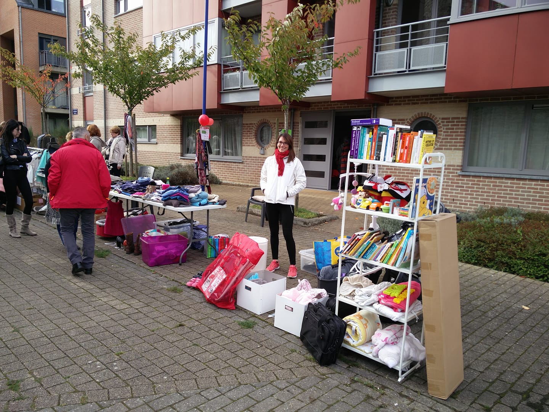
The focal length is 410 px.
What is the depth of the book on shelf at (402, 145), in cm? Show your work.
Opposite edges: (403, 127), (401, 162)
Physical size ≈ 29.3 cm
Size in the image = √((403 − 401)² + (162 − 127)²) = 35 px
Depth = focal length × physical size / size in the image = 410 × 29.3 / 35 = 343.2 cm
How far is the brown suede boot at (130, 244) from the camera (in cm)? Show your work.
Opposite edges: (130, 233), (129, 254)
Physical size ≈ 33.5 cm
Size in the image = √((130 − 129)² + (254 − 233)²) = 21 px
Depth = focal length × physical size / size in the image = 410 × 33.5 / 21 = 654.0 cm
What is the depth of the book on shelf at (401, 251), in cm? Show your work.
Opposite edges: (408, 228), (394, 266)
Physical size ≈ 33.6 cm
Size in the image = √((408 − 394)² + (266 − 228)²) = 40 px
Depth = focal length × physical size / size in the image = 410 × 33.6 / 40 = 344.4 cm
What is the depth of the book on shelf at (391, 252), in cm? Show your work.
Opposite edges: (399, 240), (385, 263)
Physical size ≈ 23.5 cm
Size in the image = √((399 − 385)² + (263 − 240)²) = 27 px
Depth = focal length × physical size / size in the image = 410 × 23.5 / 27 = 356.9 cm
